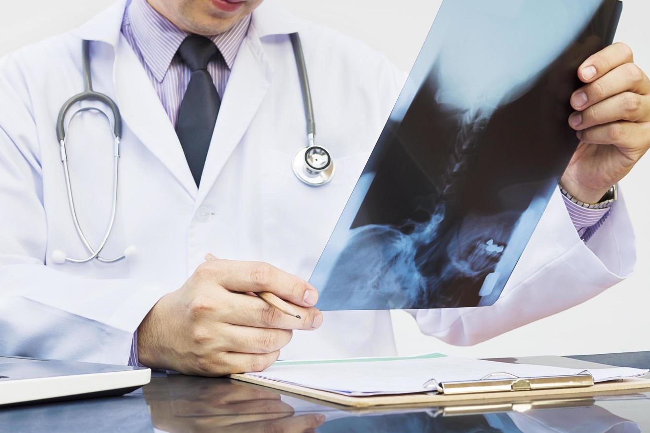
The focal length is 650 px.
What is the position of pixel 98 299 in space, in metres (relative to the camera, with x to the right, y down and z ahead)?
(-0.26, 0.09, 0.74)

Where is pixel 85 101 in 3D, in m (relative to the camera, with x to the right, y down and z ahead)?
(-0.39, -0.19, 1.04)

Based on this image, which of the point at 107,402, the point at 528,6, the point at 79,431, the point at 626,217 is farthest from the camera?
the point at 626,217

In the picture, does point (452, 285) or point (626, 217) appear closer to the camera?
point (452, 285)

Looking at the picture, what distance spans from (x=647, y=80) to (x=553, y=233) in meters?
0.22

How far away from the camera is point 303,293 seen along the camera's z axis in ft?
1.99

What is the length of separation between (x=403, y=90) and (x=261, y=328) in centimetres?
27

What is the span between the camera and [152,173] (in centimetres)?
102

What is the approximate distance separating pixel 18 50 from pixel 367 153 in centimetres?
65

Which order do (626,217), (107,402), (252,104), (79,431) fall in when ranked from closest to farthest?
(79,431)
(107,402)
(626,217)
(252,104)

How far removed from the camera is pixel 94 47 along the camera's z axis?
1.11m

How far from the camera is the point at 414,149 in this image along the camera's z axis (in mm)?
636

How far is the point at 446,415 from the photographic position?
0.40 m

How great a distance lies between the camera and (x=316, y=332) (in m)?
1.03

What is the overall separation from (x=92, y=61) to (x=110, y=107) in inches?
5.3

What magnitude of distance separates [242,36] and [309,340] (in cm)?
54

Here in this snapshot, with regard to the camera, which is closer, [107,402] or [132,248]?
[107,402]

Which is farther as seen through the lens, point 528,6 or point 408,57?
point 408,57

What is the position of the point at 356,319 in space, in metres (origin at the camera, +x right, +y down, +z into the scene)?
(0.05, 0.17, 1.06)

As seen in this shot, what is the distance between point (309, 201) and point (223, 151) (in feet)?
0.54

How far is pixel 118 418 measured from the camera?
40 cm

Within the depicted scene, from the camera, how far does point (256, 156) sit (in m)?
1.06

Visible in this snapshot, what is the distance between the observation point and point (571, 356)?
819 millimetres
